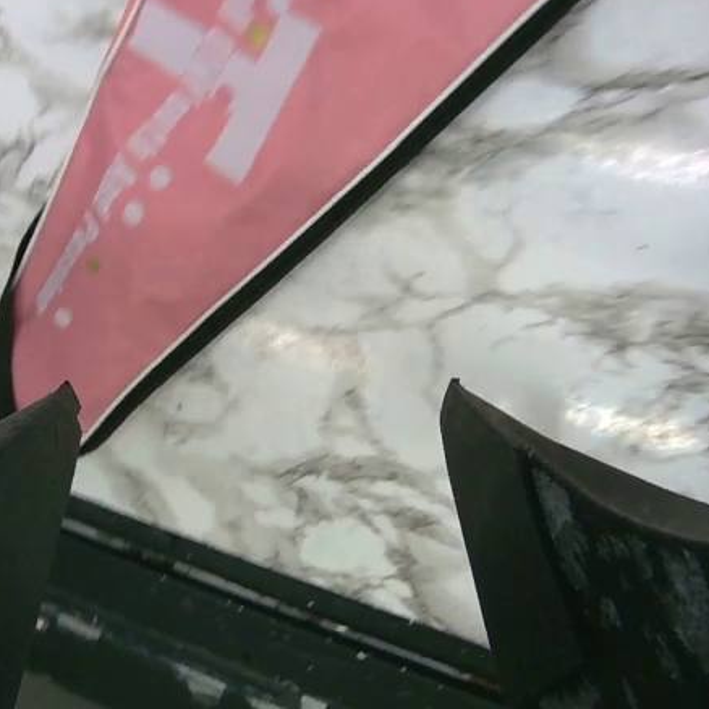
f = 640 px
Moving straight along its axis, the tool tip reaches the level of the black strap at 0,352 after 16 centimeters.
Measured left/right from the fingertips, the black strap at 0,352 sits 17 centimeters to the left.
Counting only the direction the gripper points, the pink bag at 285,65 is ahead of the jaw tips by 21 centimeters.
